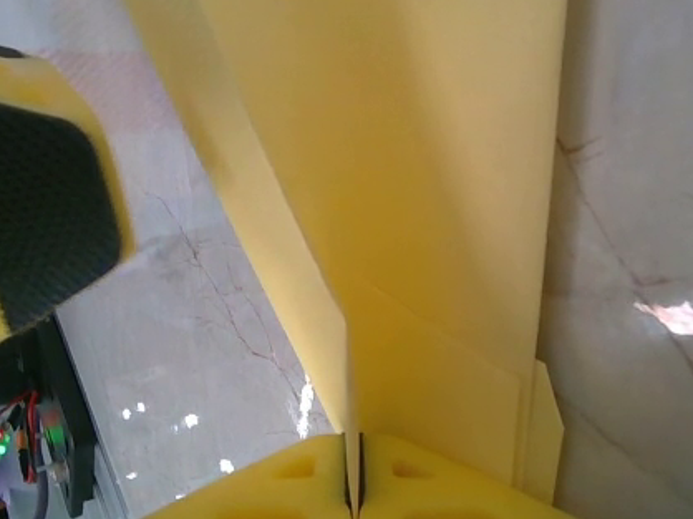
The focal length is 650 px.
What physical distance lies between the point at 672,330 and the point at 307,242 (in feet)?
0.206

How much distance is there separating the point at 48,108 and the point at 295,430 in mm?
79

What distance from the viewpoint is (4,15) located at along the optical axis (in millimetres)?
346

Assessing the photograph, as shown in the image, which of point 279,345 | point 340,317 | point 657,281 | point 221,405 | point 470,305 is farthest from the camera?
point 221,405

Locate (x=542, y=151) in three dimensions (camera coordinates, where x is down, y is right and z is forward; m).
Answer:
(-0.011, 0.021, 0.068)

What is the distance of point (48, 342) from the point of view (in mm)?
332

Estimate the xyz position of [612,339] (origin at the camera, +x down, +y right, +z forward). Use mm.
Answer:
(8, 27, 65)

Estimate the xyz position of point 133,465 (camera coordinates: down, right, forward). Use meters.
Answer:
(0.076, -0.079, 0.243)

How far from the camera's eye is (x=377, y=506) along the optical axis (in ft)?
0.233

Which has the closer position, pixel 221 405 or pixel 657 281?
pixel 657 281

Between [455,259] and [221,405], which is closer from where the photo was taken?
[455,259]

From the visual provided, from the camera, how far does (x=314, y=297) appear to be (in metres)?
0.113

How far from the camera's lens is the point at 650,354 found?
2.44 inches

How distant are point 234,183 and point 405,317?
2.27 inches

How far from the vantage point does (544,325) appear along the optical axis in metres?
0.072

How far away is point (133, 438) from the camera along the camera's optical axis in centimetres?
23.8

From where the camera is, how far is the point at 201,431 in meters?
0.175

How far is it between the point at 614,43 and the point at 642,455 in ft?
0.131

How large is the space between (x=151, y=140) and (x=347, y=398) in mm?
104

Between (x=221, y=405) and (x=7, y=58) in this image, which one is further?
(x=221, y=405)

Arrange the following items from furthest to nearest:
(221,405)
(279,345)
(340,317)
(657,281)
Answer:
(221,405) → (279,345) → (340,317) → (657,281)

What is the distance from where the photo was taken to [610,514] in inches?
2.72
